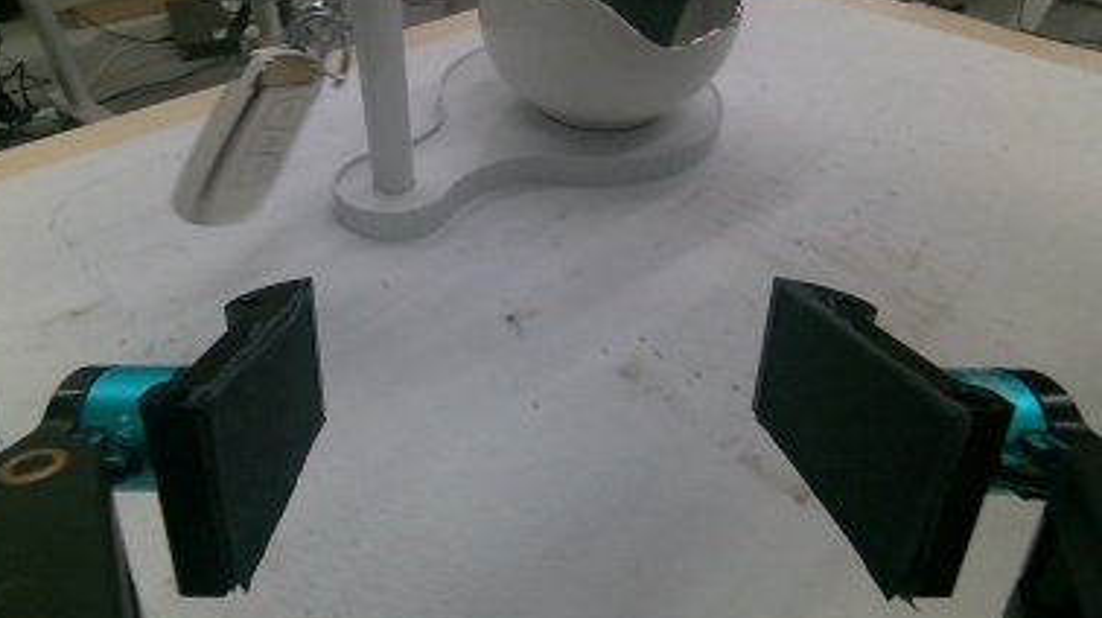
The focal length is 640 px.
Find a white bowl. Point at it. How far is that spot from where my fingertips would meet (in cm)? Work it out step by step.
Where the fingertips would meet: at (538, 354), depth: about 11.4 cm
White bowl: at (604, 80), depth: about 29.9 cm
Ahead = object depth - fingertip depth = 29.9 - 11.4 = 18.5 cm
Right of the fingertips: about 4.7 cm
Down from the fingertips: about -11.7 cm
Total distance = sqrt(ahead^2 + right^2 + down^2) = sqrt(18.5^2 + 4.7^2 + (-11.7)^2) = 22.4 cm
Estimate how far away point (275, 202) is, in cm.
31.4
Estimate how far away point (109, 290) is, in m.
0.27
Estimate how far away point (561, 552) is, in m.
0.19
